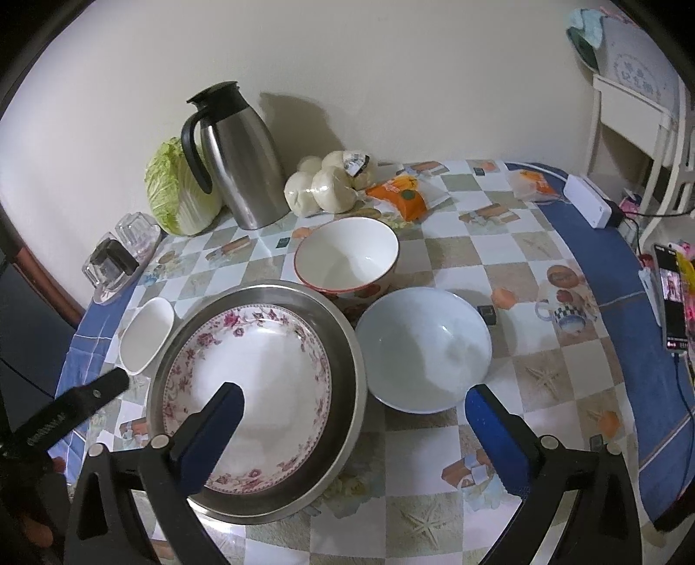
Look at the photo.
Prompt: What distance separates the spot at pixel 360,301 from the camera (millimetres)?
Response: I'd say 264 millimetres.

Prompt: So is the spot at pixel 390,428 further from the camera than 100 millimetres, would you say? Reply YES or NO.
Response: YES

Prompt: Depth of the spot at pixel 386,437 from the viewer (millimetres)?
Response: I'd say 218 millimetres.

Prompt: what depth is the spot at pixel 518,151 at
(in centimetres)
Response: Roughly 43.1 centimetres from the viewpoint.

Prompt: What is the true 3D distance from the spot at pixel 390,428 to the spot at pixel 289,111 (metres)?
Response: 0.541 metres

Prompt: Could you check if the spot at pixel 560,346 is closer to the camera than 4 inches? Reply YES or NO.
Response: NO

